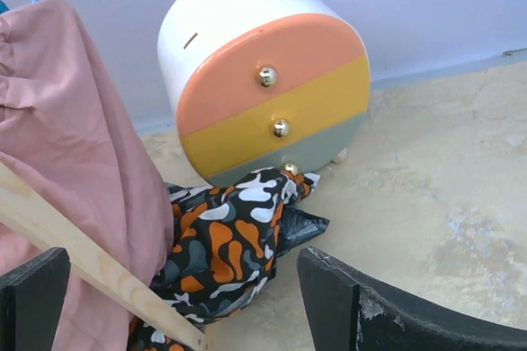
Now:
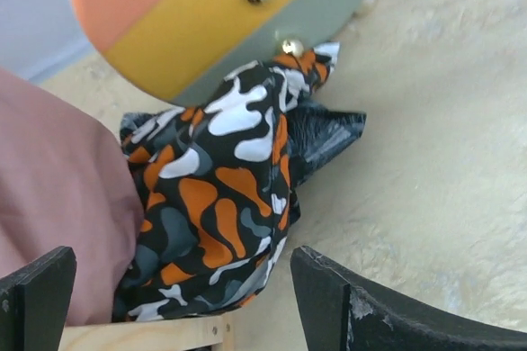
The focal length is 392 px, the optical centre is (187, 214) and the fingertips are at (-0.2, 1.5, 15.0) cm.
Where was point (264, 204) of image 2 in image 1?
[260, 249]
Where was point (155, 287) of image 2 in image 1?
[173, 290]
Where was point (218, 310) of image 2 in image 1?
[211, 318]
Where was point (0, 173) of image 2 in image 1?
[131, 179]
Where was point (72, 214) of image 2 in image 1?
[150, 219]
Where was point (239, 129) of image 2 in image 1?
[256, 200]
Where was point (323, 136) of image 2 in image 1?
[300, 226]
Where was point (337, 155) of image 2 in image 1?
[307, 241]
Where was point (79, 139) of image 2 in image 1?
[157, 179]
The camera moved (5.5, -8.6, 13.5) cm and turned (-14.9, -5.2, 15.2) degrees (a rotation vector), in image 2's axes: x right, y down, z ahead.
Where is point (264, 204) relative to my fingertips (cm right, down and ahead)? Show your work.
In image 1: (260, 249)
Lens distortion: small
With the camera's turn undone = (260, 249) rotated by (14.9, 5.2, -15.2) degrees = (292, 121)
Shift in y = 121 − 204 = -83 px
Pixels from centre = 121 − 214 = -93 px
Depth = (focal length × move down − pixels from centre × move ahead) / shift = (392 × (-8.6) − (-93) × 13.5) / (-83) = (-3371.2 − (-1255.5)) / (-83) = -2115.7 / (-83) = 25.5 cm
Right of the camera = (x − centre x) × depth / focal length = (264 − 187) × 25.5 / 392 = 5.0 cm
Down from the camera = (y − centre y) × depth / focal length = (204 − 214) × 25.5 / 392 = -0.7 cm
From the fingertips = (right, down, depth) − fingertips = (5.0, -0.7, 25.5) − (-0.2, 1.5, 15.0) = (5.2, -2.2, 10.5) cm
Between the fingers? no
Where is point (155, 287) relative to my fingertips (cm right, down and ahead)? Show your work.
In image 1: (173, 290)
Lens distortion: small
With the camera's turn undone = (173, 290) rotated by (14.9, 5.2, -15.2) degrees = (215, 185)
Shift in y = 185 − 287 = -102 px
Pixels from centre = 185 − 214 = -29 px
Depth = (focal length × move down − pixels from centre × move ahead) / shift = (392 × (-8.6) − (-29) × 13.5) / (-102) = (-3371.2 − (-391.5)) / (-102) = -2979.7 / (-102) = 29.2 cm
Right of the camera = (x − centre x) × depth / focal length = (155 − 187) × 29.2 / 392 = -2.4 cm
Down from the camera = (y − centre y) × depth / focal length = (287 − 214) × 29.2 / 392 = 5.4 cm
From the fingertips = (right, down, depth) − fingertips = (-2.4, 5.4, 29.2) − (-0.2, 1.5, 15.0) = (-2.2, 3.9, 14.2) cm
Between the fingers? no
